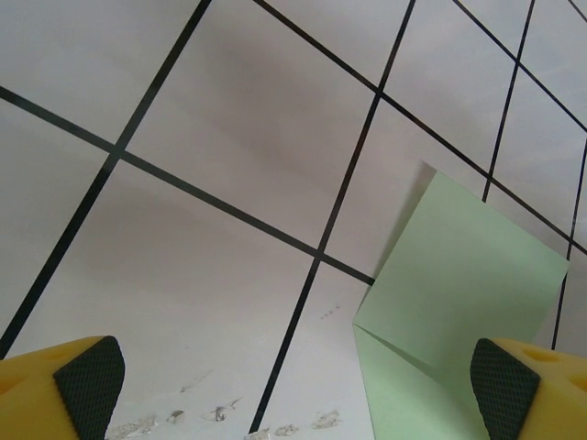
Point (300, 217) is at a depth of 175 millimetres.
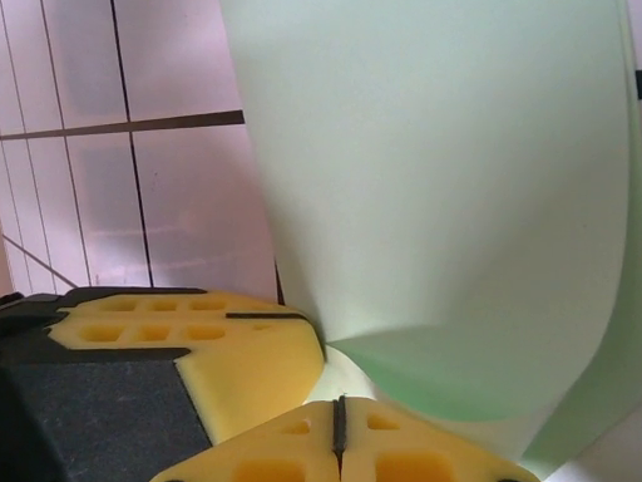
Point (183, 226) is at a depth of 188 millimetres.
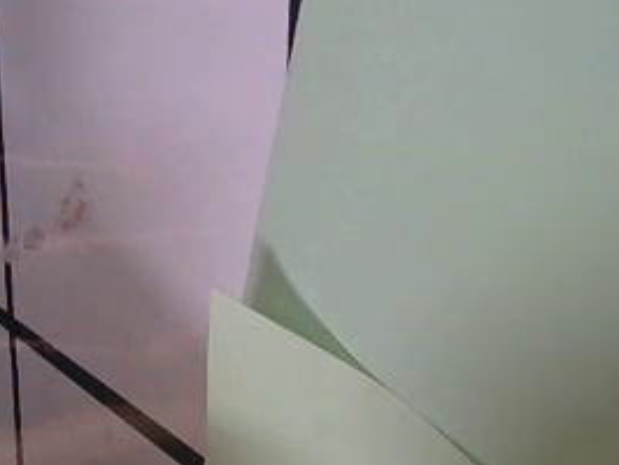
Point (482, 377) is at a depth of 83 millimetres.
